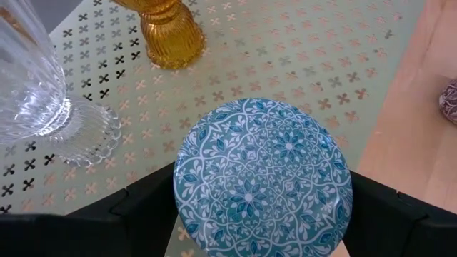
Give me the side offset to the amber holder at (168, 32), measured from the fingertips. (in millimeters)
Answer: 46mm to the left.
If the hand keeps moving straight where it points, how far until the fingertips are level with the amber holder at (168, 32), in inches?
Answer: 1.8in.
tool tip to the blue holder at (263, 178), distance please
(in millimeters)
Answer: 34mm.
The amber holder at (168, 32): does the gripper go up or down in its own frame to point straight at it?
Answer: Up.
